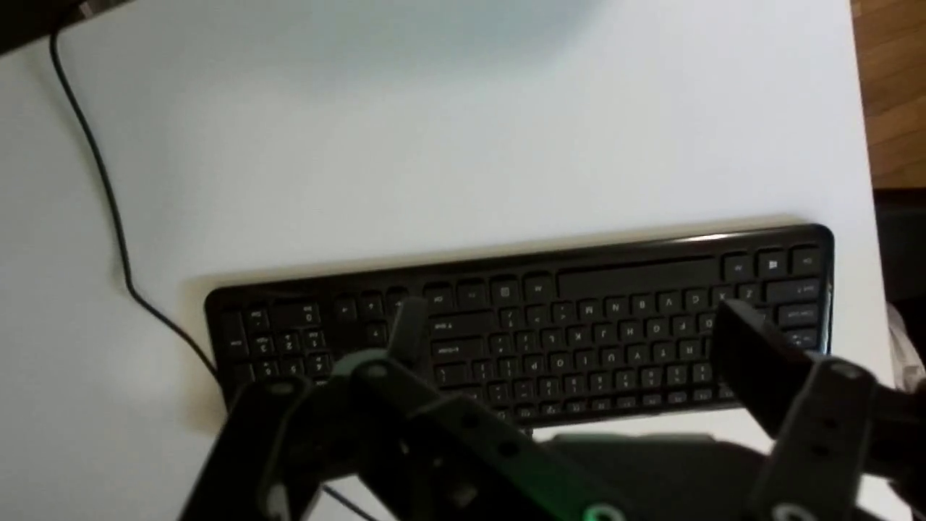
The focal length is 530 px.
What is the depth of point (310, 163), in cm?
36.9
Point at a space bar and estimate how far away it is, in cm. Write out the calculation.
Position in the image: (640, 278)
Endpoints: (559, 287), (718, 270)
Size in pixels = sqrt((718 - 559)^2 + (287 - 270)^2) = 160 px
Physical size: about 11.2 cm
Distance = focal length * physical size / size in pixels = 530 * 11.2 / 160 = 37.1 cm
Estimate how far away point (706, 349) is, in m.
0.389
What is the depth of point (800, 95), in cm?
35.3
